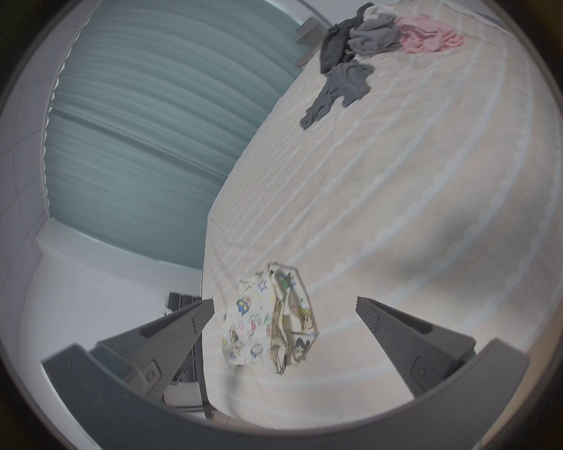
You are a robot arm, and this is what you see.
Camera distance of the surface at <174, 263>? 2.009m
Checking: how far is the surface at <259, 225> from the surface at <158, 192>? 1.546m
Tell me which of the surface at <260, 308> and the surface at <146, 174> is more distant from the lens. The surface at <146, 174>
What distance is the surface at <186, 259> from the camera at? 2.064m
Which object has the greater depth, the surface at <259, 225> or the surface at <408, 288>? The surface at <259, 225>
